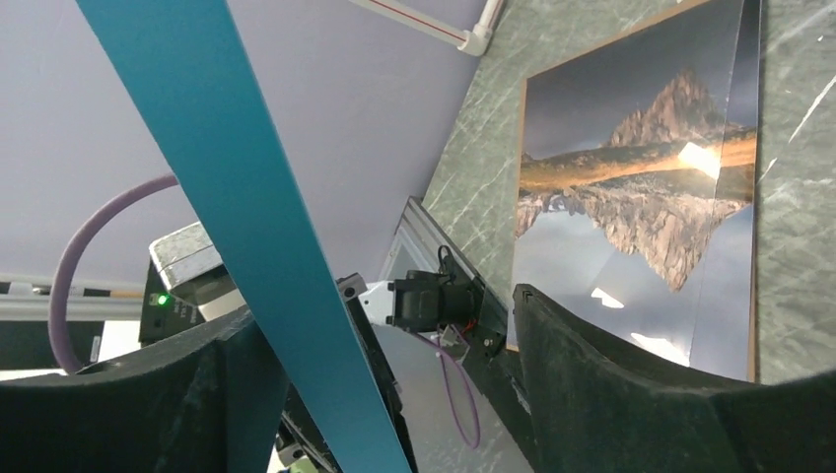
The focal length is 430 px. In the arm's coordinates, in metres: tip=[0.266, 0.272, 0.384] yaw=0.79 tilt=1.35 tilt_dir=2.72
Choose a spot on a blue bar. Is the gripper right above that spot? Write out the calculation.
Blue bar: at (246, 217)
Where the gripper would land: (812, 326)
Error right in the image ~ 0.039 m, ignoring height (the point only appears left of the landing spot because of the viewpoint)
Error up in the image ~ 0.005 m
Image right, in the arm's axes = (cos(yaw), sin(yaw)) = (cos(0.79), sin(0.79)) = (0.704, 0.710)
Image up, in the arm's axes = (-sin(yaw), cos(yaw)) = (-0.710, 0.704)
Move = error right * image right + error up * image up = 0.039 * (0.704, 0.710) + 0.005 * (-0.710, 0.704) = (0.024, 0.031) m
Target = tip + move = (0.266, 0.272) + (0.024, 0.031) = (0.290, 0.303) m
Length of the move = sqrt(0.024**2 + 0.031**2) = 0.039 m
Lined up (within 0.02 m)? 0.039 >= 0.02, so no
